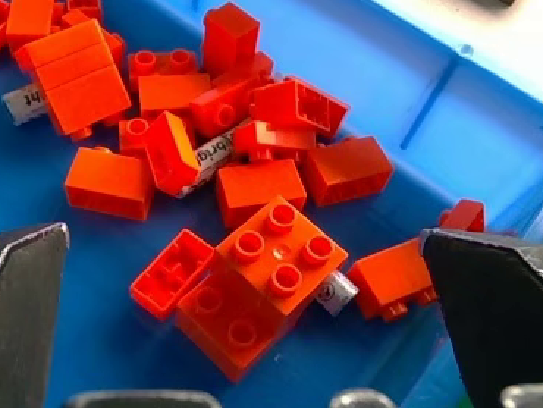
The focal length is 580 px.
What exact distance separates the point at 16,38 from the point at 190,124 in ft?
0.287

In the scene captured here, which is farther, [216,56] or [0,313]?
[216,56]

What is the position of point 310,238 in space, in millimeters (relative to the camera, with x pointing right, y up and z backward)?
(12, -11, -184)

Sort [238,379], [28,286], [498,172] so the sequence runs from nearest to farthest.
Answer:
1. [28,286]
2. [238,379]
3. [498,172]

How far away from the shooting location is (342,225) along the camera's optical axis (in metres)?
0.234

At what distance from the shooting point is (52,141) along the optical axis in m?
0.233

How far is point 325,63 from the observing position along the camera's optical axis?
0.823ft

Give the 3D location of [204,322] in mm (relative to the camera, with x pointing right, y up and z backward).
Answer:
(-21, -38, -181)

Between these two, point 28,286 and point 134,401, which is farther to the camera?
point 28,286

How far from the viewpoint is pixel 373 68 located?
0.780 ft

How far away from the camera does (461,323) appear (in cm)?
9.4

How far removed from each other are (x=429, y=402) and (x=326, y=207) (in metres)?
0.109

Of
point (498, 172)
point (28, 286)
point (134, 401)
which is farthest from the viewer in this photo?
point (498, 172)

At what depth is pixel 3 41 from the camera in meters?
0.253

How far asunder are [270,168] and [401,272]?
0.062 metres

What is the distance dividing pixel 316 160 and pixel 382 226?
1.47 inches

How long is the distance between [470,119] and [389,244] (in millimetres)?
55

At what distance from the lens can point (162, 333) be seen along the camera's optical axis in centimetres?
19.4

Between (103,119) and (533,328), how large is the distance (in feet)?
0.636

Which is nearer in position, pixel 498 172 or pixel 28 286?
pixel 28 286

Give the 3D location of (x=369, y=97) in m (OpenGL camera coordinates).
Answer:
(0.040, 0.044, -0.247)

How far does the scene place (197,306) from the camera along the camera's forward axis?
0.595 feet

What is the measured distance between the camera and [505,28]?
300mm
